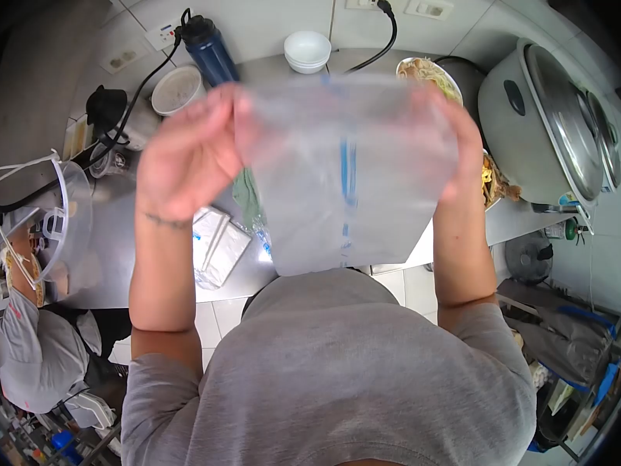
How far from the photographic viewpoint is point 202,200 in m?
0.177

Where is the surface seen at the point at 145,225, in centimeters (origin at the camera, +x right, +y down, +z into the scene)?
(-14.3, -0.7, 17.2)

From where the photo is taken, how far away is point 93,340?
558 mm

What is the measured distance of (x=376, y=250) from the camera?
25.7cm

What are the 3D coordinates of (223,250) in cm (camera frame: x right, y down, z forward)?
(-19.2, 3.8, 50.1)

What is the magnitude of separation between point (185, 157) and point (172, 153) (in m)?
0.014

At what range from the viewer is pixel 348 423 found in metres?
0.132

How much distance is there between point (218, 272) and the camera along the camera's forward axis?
1.656ft

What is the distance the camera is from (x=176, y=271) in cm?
21.3

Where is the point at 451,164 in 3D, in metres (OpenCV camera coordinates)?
(0.096, -0.047, 0.137)

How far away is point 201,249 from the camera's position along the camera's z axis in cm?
48.5

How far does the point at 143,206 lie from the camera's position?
15.9 cm

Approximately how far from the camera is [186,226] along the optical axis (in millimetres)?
195
